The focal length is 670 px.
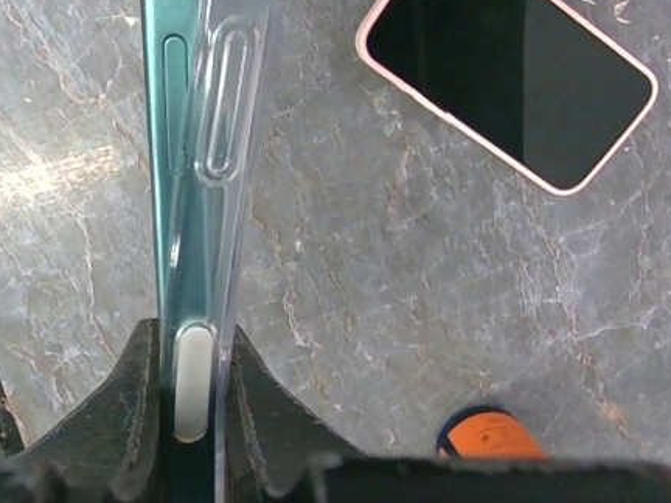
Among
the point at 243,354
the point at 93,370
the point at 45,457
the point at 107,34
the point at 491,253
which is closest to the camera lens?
the point at 45,457

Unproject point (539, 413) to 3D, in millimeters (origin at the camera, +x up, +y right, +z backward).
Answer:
(-104, 126, -457)

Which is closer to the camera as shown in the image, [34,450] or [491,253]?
[34,450]

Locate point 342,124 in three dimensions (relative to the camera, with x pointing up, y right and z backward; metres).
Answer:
(0.067, 0.002, -0.363)

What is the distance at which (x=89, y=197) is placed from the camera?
345mm

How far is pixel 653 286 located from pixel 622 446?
114 millimetres

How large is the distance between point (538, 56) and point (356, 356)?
191 mm

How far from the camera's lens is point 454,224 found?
0.398 m

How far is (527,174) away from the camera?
1.262ft

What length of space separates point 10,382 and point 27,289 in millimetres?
63

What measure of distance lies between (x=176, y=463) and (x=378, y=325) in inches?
12.34

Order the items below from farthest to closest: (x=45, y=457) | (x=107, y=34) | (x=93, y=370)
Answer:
(x=93, y=370) > (x=107, y=34) > (x=45, y=457)

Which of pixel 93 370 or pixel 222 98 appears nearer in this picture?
pixel 222 98

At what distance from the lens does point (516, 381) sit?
17.48 inches

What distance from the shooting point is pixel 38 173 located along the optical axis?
0.335 meters

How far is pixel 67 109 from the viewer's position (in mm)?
328

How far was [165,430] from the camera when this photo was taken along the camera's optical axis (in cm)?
9.9

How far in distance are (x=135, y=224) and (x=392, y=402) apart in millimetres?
195

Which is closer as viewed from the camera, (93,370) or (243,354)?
(243,354)

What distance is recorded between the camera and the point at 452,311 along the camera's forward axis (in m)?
0.417

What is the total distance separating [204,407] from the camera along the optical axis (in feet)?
0.319

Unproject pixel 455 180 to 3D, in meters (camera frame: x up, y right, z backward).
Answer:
(0.039, 0.064, -0.389)

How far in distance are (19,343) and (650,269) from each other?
14.73 inches
